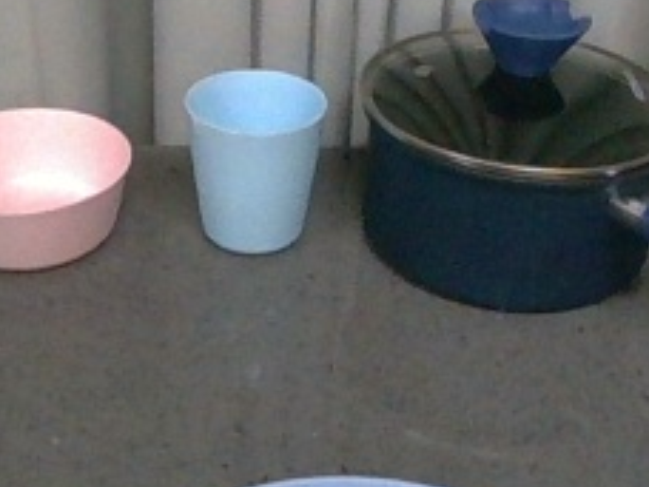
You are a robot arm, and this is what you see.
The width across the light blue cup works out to 62 mm.
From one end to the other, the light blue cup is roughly 103 mm.
